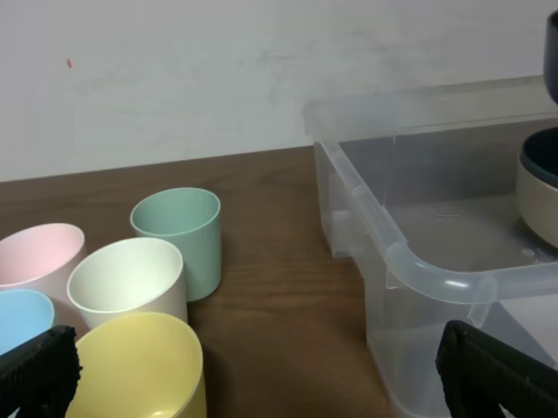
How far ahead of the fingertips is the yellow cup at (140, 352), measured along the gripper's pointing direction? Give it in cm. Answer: 9.5cm forward.
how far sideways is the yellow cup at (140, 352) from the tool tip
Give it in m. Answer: Close to 0.066m left.
